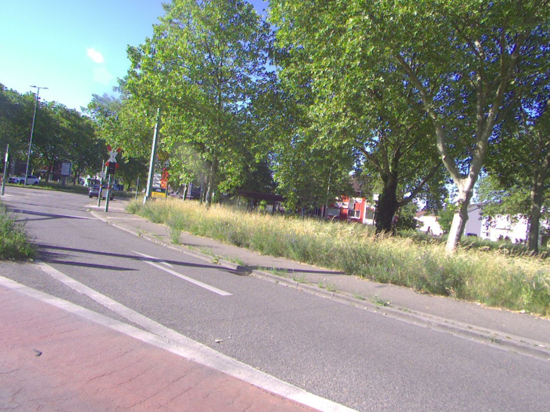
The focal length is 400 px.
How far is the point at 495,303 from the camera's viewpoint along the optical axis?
27.0ft

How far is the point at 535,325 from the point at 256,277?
5750 millimetres

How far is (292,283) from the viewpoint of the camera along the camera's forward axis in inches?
353

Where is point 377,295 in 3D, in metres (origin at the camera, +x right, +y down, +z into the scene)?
(1.94, 1.63, 7.44)

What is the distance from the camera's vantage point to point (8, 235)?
805cm

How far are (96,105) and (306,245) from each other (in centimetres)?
4367

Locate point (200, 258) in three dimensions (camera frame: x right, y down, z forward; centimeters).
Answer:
(-217, 147, 1167)

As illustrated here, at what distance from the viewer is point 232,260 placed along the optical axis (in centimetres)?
1084

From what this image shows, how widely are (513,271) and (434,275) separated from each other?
5.19ft

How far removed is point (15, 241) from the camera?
806 centimetres

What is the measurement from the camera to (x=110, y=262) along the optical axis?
29.4ft

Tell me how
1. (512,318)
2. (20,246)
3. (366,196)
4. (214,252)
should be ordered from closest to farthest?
(512,318)
(20,246)
(214,252)
(366,196)

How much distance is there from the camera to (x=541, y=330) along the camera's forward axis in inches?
264

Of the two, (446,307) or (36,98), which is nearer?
(446,307)

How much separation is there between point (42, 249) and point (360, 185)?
169 feet

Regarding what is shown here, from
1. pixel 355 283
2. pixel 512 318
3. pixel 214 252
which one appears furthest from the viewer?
pixel 214 252

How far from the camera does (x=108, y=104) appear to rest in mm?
45657

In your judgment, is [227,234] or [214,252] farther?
[227,234]

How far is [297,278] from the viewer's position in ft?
30.7

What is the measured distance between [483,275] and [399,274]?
1873mm

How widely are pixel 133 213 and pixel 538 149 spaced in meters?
25.7

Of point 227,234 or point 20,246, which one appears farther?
point 227,234

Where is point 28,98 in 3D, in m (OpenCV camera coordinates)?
(-47.11, -19.77, 77.31)
